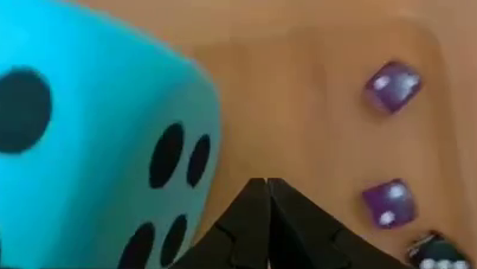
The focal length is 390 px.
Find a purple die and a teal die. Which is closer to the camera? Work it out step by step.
Purple die: pixel (388, 198), depth ~ 12.6 cm
Teal die: pixel (36, 119), depth ~ 7.2 cm
Compare the depths: 7.2 < 12.6
Answer: teal die
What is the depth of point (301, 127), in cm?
14.0
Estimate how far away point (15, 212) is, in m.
0.070
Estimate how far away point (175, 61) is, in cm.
9.0
